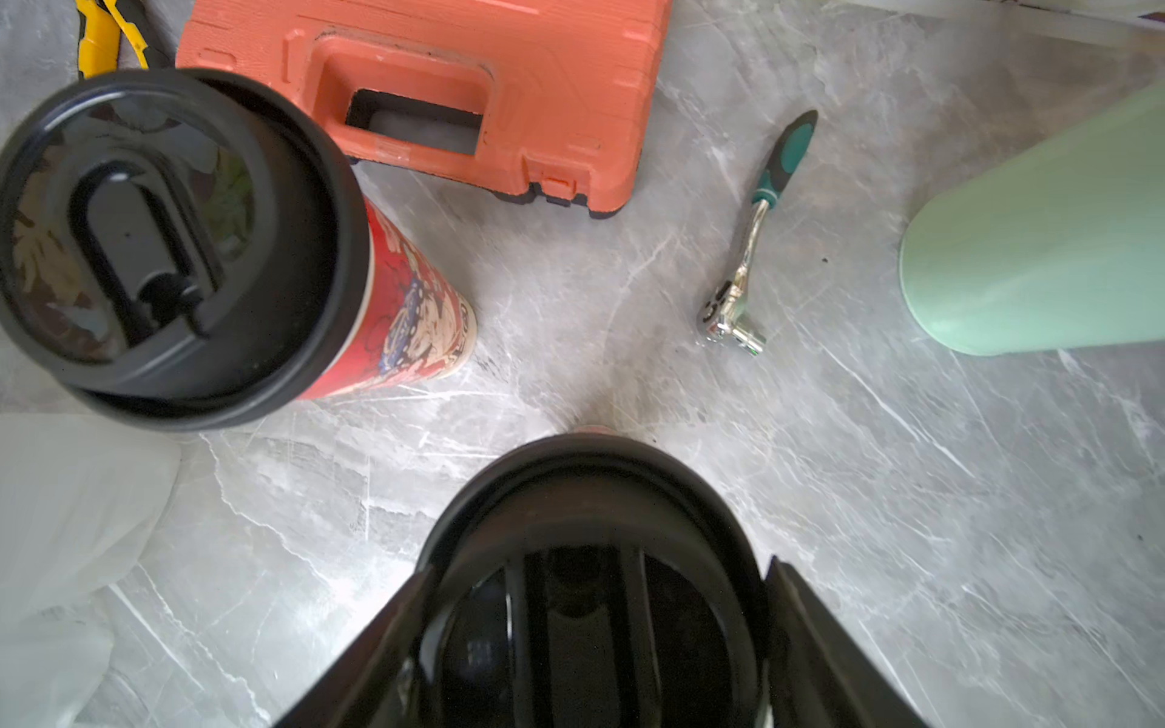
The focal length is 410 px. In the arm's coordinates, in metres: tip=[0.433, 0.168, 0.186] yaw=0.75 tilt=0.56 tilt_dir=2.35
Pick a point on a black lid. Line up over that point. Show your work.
Black lid: pixel (184, 203)
Going straight down, the gripper lands at: (585, 474)
Offset right in the picture ≈ -0.091 m
Offset up in the picture ≈ 0.082 m
Picture right, in the arm's axes = (cos(yaw), sin(yaw)) = (cos(0.75), sin(0.75)) = (0.732, 0.682)
Picture up, in the arm's axes = (-sin(yaw), cos(yaw)) = (-0.682, 0.732)
Move = offset right × picture right + offset up × picture up = -0.091 × (0.732, 0.682) + 0.082 × (-0.682, 0.732) = (-0.123, -0.002) m
Goal = tip + move = (0.433, 0.168) + (-0.123, -0.002) = (0.310, 0.166) m
Length of the move = √((-0.123)² + (-0.002)²) = 0.123 m
Lined up before moving (within 0.02 m)? 0.123 ≥ 0.02, so no
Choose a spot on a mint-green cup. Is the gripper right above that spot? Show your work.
Mint-green cup: pixel (1033, 253)
Going straight down, the gripper lands at: (585, 474)
Offset right in the picture ≈ 0.210 m
Offset up in the picture ≈ 0.110 m
Picture right, in the arm's axes = (cos(yaw), sin(yaw)) = (cos(0.75), sin(0.75)) = (0.732, 0.682)
Picture up, in the arm's axes = (-sin(yaw), cos(yaw)) = (-0.682, 0.732)
Move = offset right × picture right + offset up × picture up = 0.210 × (0.732, 0.682) + 0.110 × (-0.682, 0.732) = (0.079, 0.224) m
Goal = tip + move = (0.433, 0.168) + (0.079, 0.224) = (0.512, 0.392) m
Length of the move = √(0.079² + 0.224²) = 0.238 m
Lined up (within 0.02 m)? 0.238 ≥ 0.02, so no
